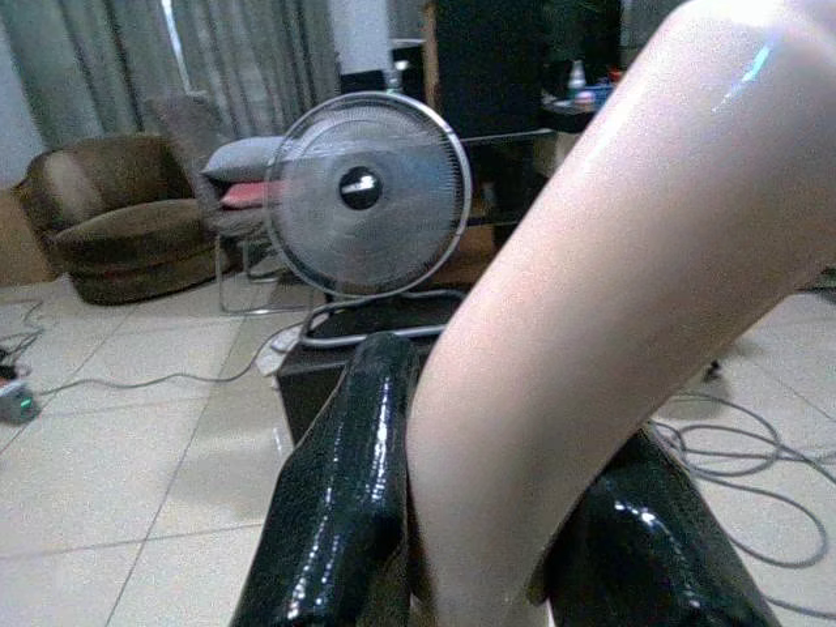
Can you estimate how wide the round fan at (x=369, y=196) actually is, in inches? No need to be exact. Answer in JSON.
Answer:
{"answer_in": 16}
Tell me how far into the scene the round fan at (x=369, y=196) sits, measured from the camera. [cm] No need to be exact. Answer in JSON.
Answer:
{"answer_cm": 104}
